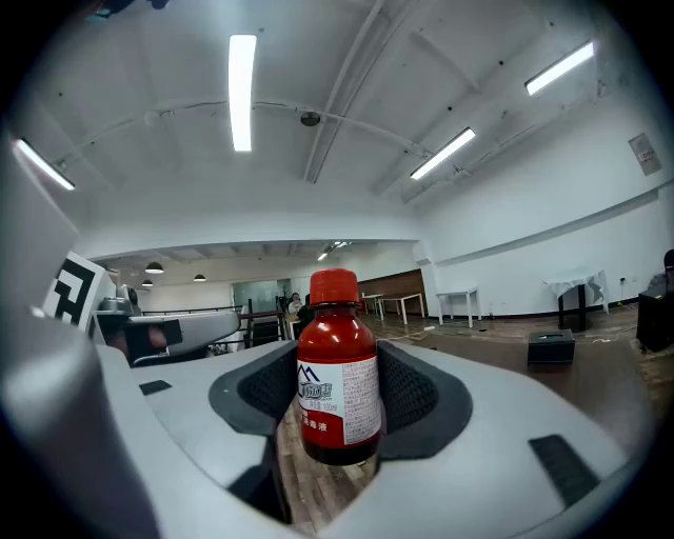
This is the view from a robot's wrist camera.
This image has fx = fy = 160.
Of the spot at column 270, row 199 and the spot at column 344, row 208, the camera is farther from the spot at column 344, row 208.
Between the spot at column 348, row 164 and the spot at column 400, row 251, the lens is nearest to the spot at column 348, row 164.
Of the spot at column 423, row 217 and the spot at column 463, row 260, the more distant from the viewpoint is the spot at column 423, row 217.
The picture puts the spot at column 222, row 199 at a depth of 2.60 m.
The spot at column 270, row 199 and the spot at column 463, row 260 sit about 4.66 m from each other.
